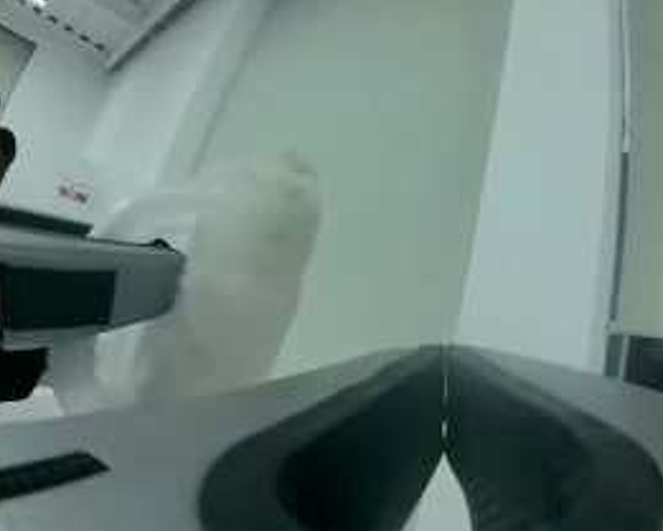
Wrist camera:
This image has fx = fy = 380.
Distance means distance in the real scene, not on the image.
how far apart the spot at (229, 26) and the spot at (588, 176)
about 193.8 centimeters
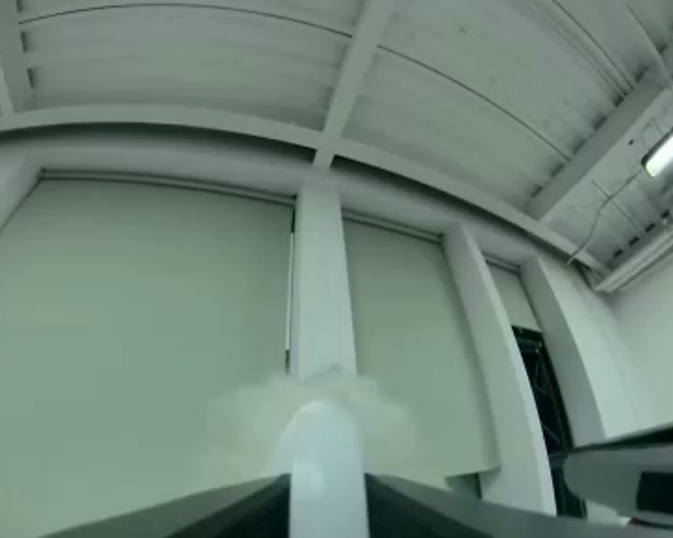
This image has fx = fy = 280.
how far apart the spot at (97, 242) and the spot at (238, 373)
about 91.3 centimeters
